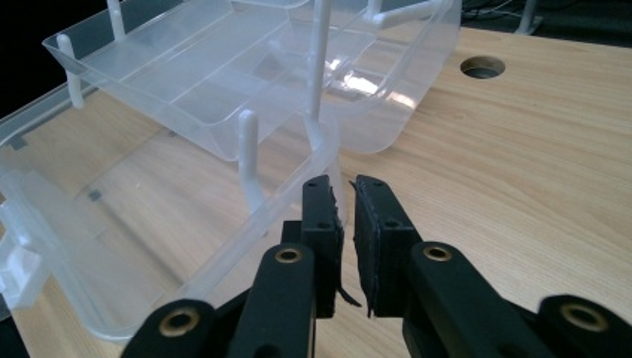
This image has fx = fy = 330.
The distance from the camera to the spot at (406, 179) is 30.6 centimeters.
From the lens, the spot at (453, 164) is about 30.6 centimeters away.
Between the spot at (82, 164) and the spot at (473, 158), the lens is nearest to the spot at (473, 158).
In camera coordinates, the spot at (29, 196) has a depth of 25.8 centimeters.
A straight line from the spot at (29, 196) to the spot at (473, 158) would be 38.4 centimeters long.
From where the picture was taken, the spot at (26, 342) is about 27.4 centimeters away.
Relative to the camera, the spot at (398, 311) sits at a depth of 7.9 centimeters.
